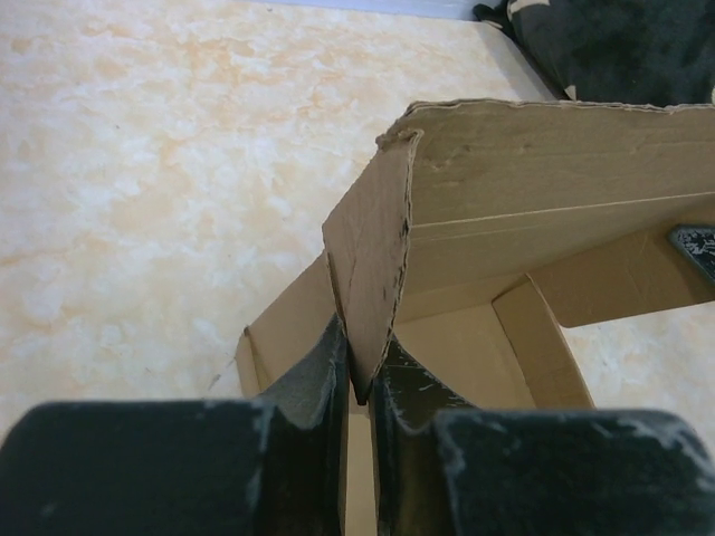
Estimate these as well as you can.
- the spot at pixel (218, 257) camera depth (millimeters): 369
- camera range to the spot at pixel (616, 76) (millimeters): 519
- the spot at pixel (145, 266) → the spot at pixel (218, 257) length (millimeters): 56
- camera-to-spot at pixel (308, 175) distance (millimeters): 436
